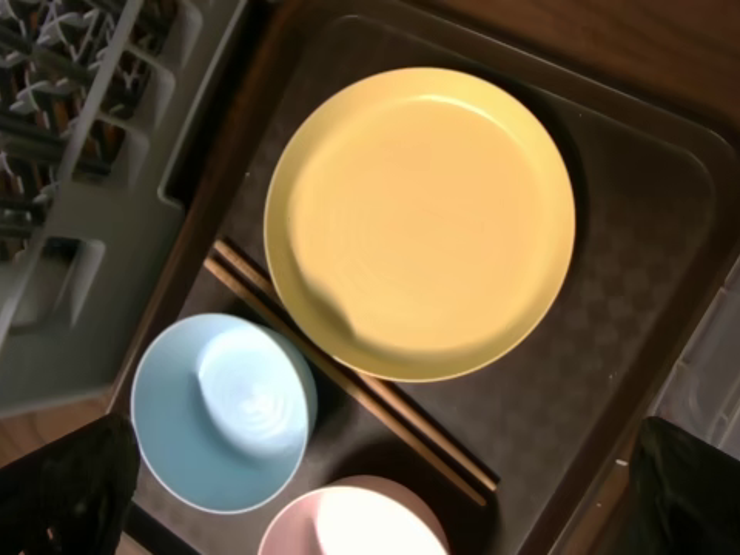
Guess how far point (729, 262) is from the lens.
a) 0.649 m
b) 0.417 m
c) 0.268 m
c
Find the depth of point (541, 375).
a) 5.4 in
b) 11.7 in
b
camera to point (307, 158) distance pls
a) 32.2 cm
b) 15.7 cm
a
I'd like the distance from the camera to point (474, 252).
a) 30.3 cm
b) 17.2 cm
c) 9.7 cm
a
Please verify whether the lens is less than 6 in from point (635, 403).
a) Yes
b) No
b
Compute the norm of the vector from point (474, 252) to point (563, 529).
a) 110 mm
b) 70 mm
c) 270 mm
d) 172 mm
d
